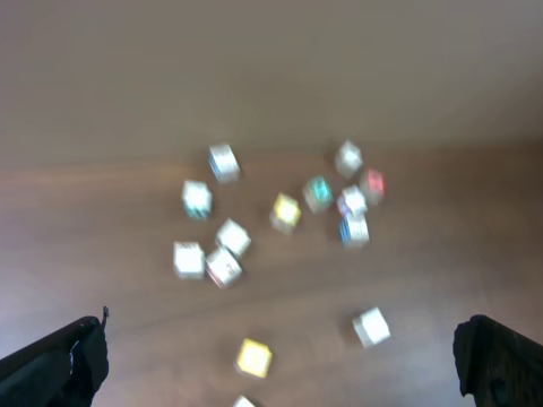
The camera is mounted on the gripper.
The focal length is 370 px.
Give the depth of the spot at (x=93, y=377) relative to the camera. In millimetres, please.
91 millimetres
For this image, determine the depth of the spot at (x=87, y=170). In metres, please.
0.525 metres
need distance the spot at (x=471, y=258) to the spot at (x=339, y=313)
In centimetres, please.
26.8 centimetres
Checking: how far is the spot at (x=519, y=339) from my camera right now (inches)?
2.9 inches
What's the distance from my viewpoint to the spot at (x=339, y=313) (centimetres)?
50.3 centimetres
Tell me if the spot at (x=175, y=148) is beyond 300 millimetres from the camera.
yep
